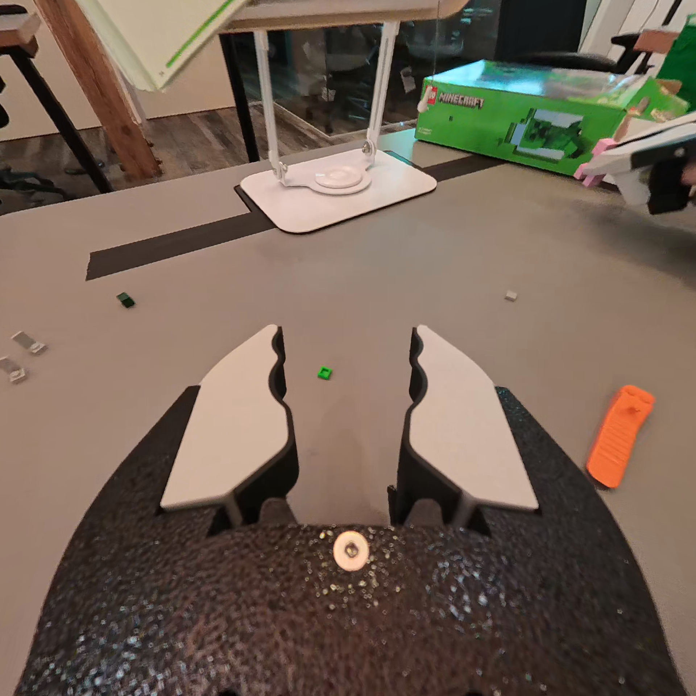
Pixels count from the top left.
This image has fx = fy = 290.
> Would the surface at (123, 10) be more than 4 inches from the camera in this shot?
Yes
> camera to the surface at (200, 223) distance pls
Write numbers in words.
Thirteen inches
> Work out which of the surface at (389, 318) and the surface at (426, 473) is closer to the camera.
The surface at (426, 473)
> What's the camera depth reading for the surface at (107, 165)? Write numbers in words.
Eighty-three inches
> Let me know the depth of the surface at (127, 377). Write numbers in words.
Eight inches
> Compute the depth of the surface at (665, 542) in camera coordinates. Write numbers in words.
Six inches
> From the surface at (200, 223), how far is the surface at (665, 542)? Write numbers in words.
Eighteen inches
